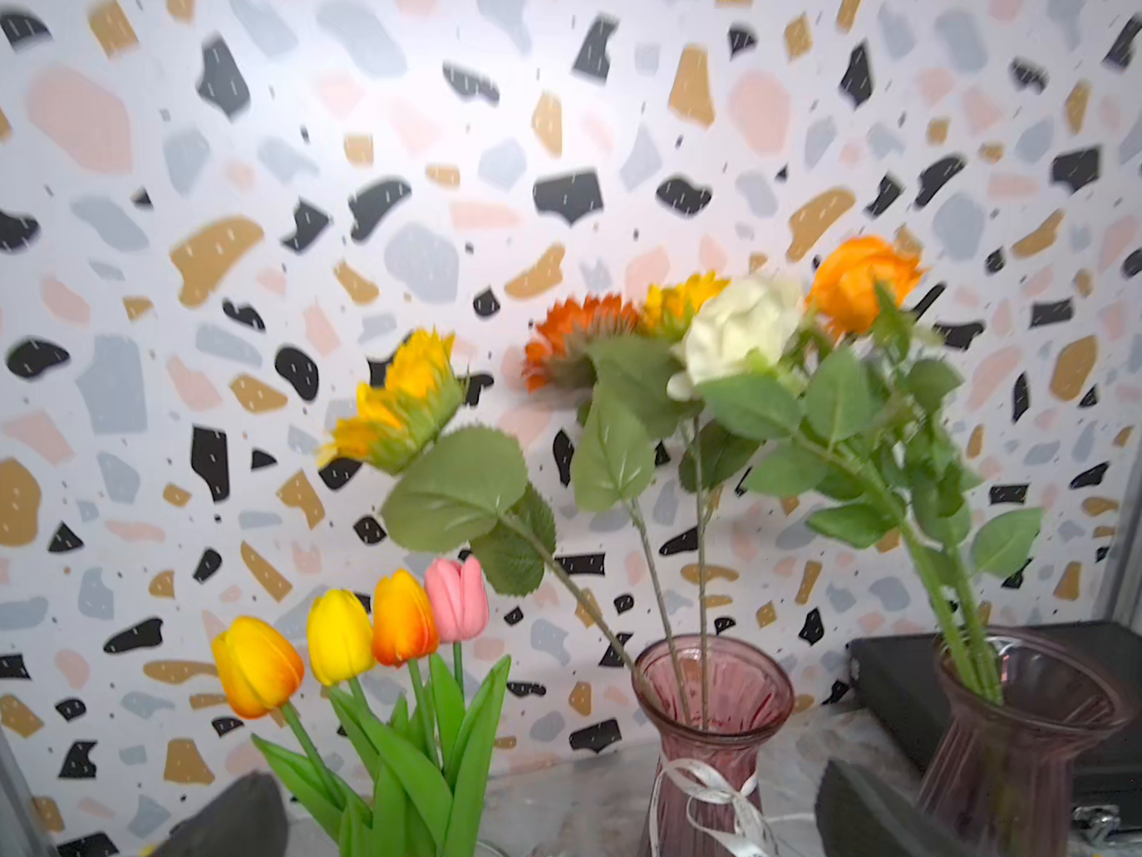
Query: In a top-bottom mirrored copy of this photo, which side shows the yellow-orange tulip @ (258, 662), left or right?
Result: left
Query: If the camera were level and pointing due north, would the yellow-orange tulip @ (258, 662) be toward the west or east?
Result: west
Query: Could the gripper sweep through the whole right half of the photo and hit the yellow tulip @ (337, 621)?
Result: no
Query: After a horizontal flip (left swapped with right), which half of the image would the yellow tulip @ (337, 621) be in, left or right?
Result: right
